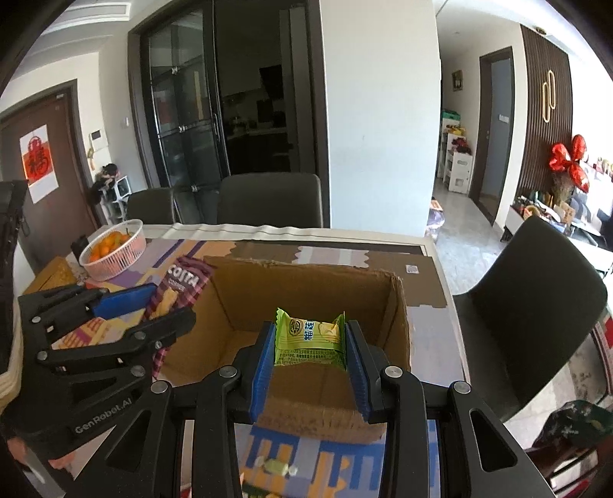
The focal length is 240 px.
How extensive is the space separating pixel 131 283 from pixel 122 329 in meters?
0.163

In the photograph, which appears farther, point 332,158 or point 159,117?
point 159,117

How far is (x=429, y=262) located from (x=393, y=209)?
89.6 cm

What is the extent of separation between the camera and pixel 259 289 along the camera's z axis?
0.910ft

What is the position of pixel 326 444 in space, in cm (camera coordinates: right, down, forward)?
(1.9, 21.2, 21.6)

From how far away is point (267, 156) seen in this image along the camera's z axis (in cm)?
315.5

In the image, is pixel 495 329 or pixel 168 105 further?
pixel 168 105

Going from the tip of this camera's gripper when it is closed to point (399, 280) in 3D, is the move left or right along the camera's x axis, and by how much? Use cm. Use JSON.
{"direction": "right", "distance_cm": 8.6}

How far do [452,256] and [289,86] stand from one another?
174.2 centimetres

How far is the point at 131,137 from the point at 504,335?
99.26 inches

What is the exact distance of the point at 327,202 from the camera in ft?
4.428

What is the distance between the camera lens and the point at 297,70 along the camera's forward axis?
1.043 metres

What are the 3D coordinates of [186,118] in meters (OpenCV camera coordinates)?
(-0.894, -1.056, 1.302)

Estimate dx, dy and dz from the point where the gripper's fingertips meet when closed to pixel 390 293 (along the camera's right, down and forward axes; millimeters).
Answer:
(84, -5, 109)

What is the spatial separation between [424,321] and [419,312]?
0.071 feet

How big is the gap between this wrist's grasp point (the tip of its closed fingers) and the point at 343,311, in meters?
0.149

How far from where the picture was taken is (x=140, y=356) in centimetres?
8.7

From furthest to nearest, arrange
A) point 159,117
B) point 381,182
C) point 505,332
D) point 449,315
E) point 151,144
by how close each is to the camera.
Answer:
point 151,144
point 159,117
point 381,182
point 505,332
point 449,315

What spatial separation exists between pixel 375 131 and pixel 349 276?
3.598ft

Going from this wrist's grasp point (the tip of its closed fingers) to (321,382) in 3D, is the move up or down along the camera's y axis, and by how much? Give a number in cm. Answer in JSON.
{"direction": "down", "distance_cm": 11.6}

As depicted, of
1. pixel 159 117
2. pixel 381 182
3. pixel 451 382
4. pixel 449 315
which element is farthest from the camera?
pixel 159 117

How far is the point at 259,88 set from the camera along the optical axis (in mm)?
2743

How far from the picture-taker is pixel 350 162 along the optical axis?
117.7 centimetres

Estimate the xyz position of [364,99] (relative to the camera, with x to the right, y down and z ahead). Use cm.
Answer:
(27.2, -81.9, 94.8)

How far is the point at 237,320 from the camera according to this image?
331 millimetres

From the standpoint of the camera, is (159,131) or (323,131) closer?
(323,131)

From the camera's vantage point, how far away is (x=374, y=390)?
2.62 inches
